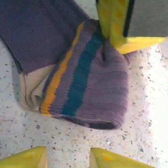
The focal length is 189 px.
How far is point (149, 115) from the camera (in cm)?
16.5
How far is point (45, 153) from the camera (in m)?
0.09
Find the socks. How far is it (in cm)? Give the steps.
Pixel: (56, 45)
Endpoints: (16, 64), (99, 25)
Apparent size = sqrt((99 - 16)^2 + (64 - 25)^2) = 92 px
True size ≈ 8.1 cm
Depth = focal length * true size / apparent size = 189 * 8.1 / 92 = 16.6 cm
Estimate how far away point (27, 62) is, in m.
0.17
